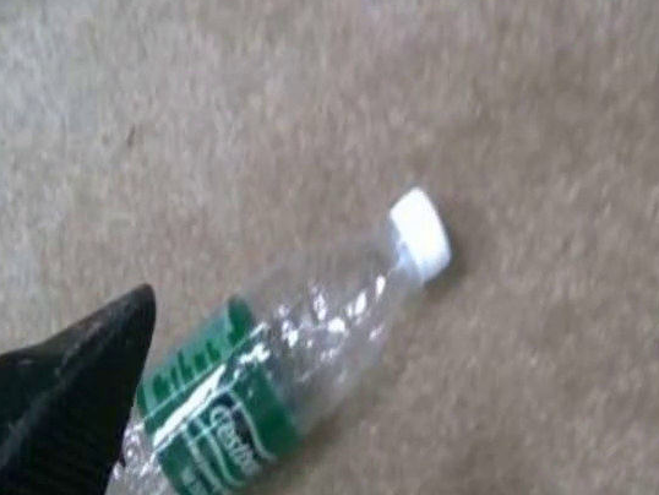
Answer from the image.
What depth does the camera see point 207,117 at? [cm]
36.0 centimetres, roughly.
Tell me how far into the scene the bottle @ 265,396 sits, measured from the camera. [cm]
It's about 26.0 centimetres away.
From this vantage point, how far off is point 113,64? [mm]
That's 380 millimetres.
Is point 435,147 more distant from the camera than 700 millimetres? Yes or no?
No.
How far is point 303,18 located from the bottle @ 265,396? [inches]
roughly 7.0 inches
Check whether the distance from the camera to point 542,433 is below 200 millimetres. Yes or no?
No.
